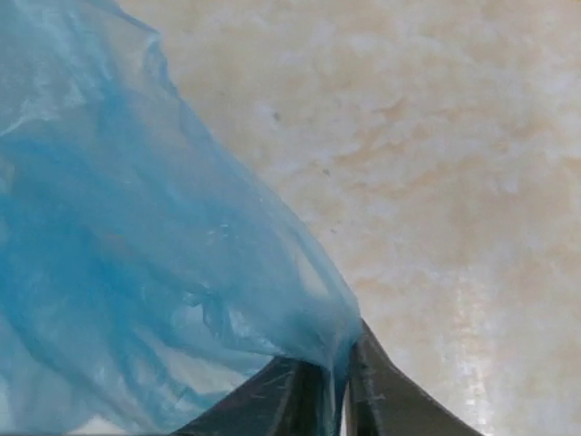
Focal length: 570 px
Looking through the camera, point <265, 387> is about 9.6 cm away.
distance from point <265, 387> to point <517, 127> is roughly 36.8 cm
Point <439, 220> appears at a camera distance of 40.5 cm.
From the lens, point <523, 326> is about 38.8 cm away.
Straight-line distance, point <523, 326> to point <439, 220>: 9.6 cm.
